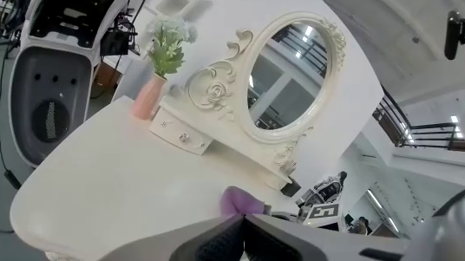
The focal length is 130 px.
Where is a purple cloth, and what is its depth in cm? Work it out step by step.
Pixel: (237, 200)
Edge pixels: (220, 200), (259, 200)
Size in the image = 259 − 220 = 39 px
True size ≈ 9.0 cm
Distance = focal length × true size ÷ size in the image = 130 × 9.0 ÷ 39 = 30.0 cm
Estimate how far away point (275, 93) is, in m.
3.045
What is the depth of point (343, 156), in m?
3.274
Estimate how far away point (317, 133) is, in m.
0.763
